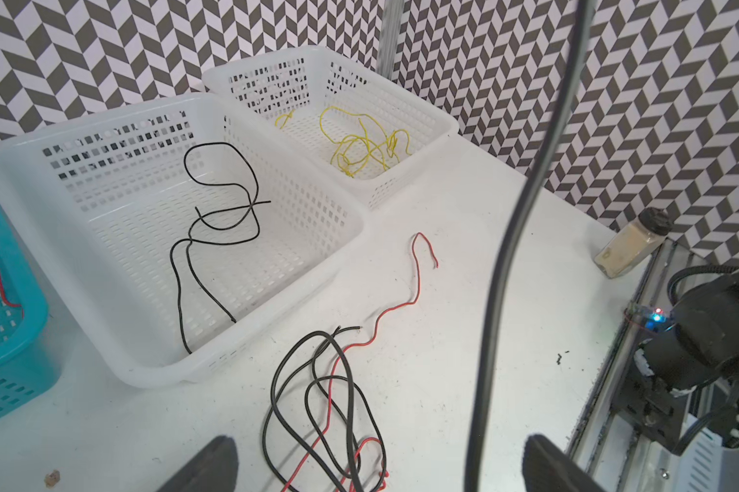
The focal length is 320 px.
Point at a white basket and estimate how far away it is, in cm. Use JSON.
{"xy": [95, 191], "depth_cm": 43.7}
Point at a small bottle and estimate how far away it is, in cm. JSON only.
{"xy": [637, 239], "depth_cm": 47.4}
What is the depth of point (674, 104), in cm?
51.2
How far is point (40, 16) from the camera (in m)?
0.402
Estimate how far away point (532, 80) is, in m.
0.636
